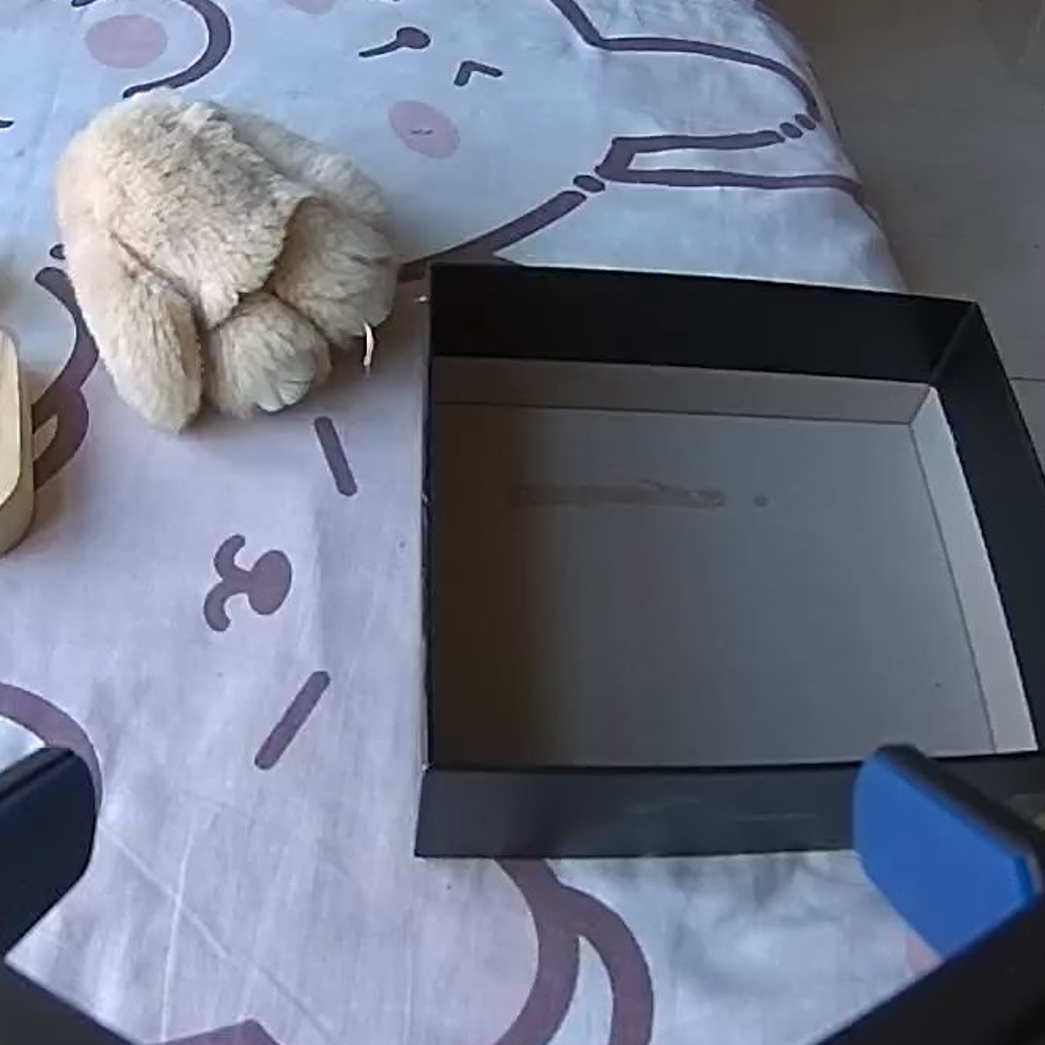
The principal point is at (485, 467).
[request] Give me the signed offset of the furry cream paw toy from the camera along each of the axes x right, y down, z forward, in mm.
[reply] (-90, -74, 400)
